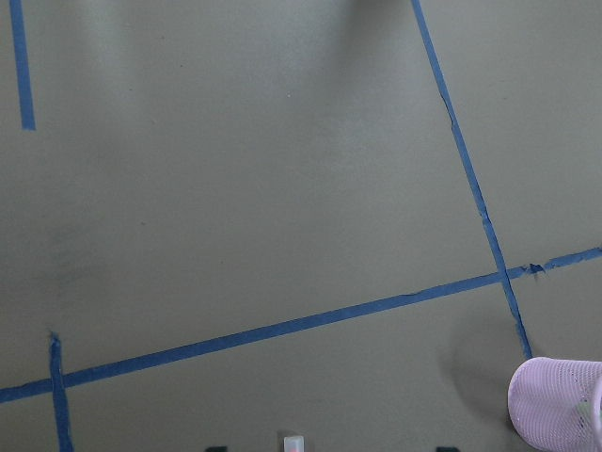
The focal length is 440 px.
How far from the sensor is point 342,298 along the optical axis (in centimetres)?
39.1

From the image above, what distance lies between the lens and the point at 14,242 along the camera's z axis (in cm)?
34.3

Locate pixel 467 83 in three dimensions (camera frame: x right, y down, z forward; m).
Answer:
(0.180, -0.158, 0.477)

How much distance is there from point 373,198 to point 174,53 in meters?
0.232

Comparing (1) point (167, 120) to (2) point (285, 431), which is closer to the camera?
(2) point (285, 431)

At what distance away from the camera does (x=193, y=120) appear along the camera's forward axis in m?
0.399

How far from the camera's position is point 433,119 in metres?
0.456

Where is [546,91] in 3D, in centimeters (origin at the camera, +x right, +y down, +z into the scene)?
(28.1, -15.6, 49.9)

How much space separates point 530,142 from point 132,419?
1.542ft

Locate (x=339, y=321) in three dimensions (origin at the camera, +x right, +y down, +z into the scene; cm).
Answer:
(3.3, 8.2, 38.5)

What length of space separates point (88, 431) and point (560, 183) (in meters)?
0.504

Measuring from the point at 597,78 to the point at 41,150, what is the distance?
0.605m

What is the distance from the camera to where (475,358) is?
405mm

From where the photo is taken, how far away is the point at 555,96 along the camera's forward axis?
19.70 inches

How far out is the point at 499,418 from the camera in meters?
0.396

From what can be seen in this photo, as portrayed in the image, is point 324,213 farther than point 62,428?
Yes

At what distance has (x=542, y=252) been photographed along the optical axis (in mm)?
447

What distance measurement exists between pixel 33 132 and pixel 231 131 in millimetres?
165

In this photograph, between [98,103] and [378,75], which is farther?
[378,75]

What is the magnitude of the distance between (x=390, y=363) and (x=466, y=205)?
17.5 cm

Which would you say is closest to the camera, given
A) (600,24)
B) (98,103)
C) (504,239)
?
(98,103)

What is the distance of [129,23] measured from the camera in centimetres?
40.7

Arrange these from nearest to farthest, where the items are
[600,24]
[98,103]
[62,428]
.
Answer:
[62,428], [98,103], [600,24]
